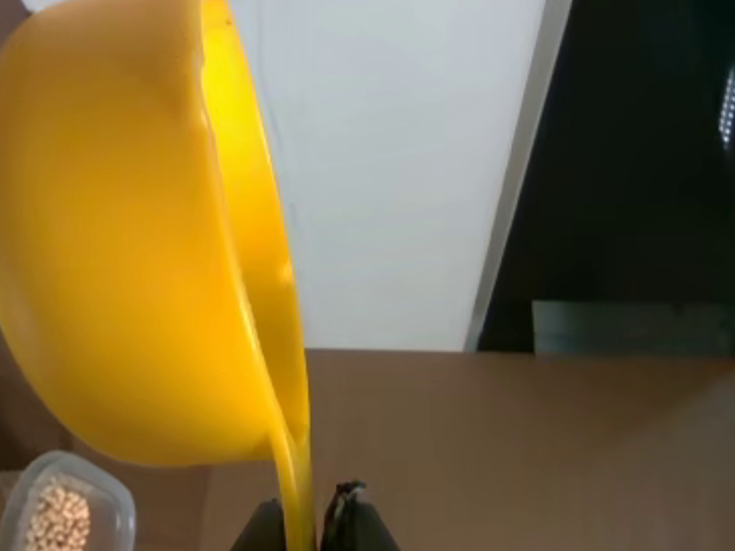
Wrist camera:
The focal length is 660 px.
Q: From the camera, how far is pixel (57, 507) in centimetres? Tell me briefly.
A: Maybe 38.9 centimeters.
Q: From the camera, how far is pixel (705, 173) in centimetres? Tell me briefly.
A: Maybe 64.1 centimeters.
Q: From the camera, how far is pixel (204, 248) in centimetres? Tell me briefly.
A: Maybe 6.4 centimeters.
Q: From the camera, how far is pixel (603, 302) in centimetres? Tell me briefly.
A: Maybe 87.5 centimeters.
